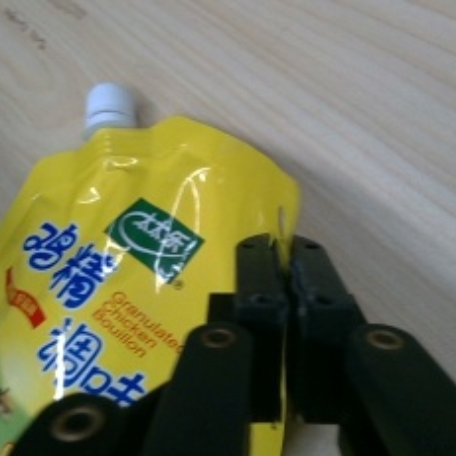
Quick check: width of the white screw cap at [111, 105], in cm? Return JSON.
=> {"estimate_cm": 2}
